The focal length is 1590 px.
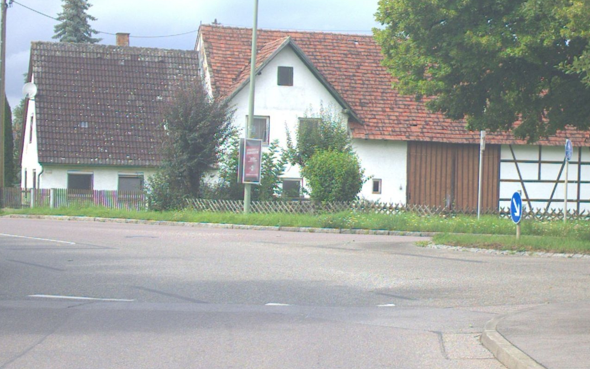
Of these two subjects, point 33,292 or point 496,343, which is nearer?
point 496,343

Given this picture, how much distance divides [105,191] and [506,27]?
96.0 ft

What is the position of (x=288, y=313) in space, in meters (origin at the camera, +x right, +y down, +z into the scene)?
(-0.07, 1.37, 16.93)

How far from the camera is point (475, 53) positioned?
95.8ft

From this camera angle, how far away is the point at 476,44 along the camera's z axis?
2969 cm

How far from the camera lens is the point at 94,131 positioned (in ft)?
217

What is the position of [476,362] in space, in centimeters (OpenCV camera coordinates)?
(148, 144, 1292)

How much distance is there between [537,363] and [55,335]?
4.97 m

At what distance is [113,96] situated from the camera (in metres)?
67.7

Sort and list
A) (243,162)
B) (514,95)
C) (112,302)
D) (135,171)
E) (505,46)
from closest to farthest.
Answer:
(112,302), (505,46), (514,95), (243,162), (135,171)

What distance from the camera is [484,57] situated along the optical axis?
29403mm

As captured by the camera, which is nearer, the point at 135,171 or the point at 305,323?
the point at 305,323

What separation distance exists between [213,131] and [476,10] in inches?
908

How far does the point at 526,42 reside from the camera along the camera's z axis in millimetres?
29437

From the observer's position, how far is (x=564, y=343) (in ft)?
42.5

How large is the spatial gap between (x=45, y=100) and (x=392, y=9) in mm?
42541

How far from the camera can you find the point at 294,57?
67.6m

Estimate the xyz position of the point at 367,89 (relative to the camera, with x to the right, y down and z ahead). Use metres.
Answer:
(3.19, -4.12, 69.77)

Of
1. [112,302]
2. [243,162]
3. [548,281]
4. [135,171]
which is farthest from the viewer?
[135,171]

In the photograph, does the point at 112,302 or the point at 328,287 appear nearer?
the point at 112,302

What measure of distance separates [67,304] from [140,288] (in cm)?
216

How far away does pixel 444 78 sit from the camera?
1262 inches

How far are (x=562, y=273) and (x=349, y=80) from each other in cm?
4712
